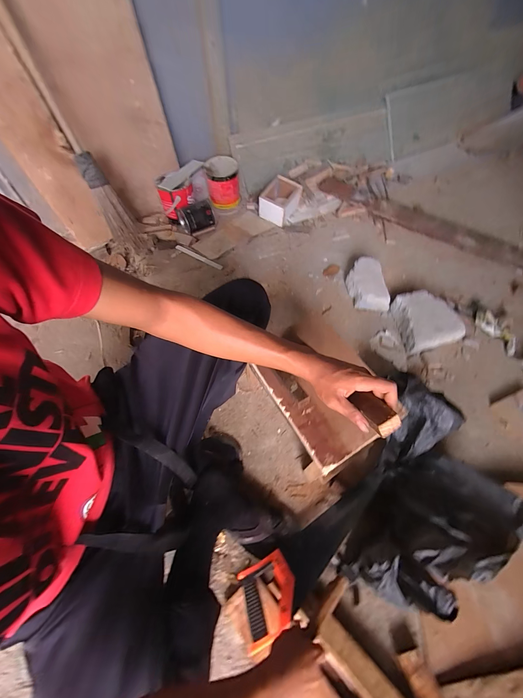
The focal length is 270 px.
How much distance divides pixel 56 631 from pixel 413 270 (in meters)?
1.349

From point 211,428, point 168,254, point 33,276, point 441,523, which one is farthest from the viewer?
point 168,254

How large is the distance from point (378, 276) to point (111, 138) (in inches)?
46.65

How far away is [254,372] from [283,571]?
42.5 cm

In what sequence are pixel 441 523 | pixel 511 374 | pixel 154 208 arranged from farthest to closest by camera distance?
pixel 154 208
pixel 511 374
pixel 441 523

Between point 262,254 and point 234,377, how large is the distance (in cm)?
71.8

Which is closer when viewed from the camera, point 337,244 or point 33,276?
point 33,276

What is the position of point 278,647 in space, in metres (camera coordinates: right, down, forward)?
(0.027, 0.467, 0.423)

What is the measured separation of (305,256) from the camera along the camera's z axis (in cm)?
112.3

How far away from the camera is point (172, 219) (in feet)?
3.975

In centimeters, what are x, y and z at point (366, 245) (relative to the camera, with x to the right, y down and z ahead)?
(44.4, -43.9, 114.7)

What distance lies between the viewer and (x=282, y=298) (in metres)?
1.019

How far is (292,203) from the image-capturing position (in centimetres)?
123.6

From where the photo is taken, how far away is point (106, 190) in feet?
3.240

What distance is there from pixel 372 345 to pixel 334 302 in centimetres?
20.8

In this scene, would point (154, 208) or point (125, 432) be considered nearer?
point (125, 432)

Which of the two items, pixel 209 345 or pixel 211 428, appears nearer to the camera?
pixel 209 345

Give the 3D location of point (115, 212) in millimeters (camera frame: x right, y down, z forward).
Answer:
(-565, -529, 1050)

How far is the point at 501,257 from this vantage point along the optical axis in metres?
1.086

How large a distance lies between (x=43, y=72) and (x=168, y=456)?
1.355 metres

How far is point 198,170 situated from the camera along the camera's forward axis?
49.09 inches

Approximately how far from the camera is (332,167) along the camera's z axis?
1372 millimetres

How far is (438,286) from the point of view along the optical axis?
106.7cm
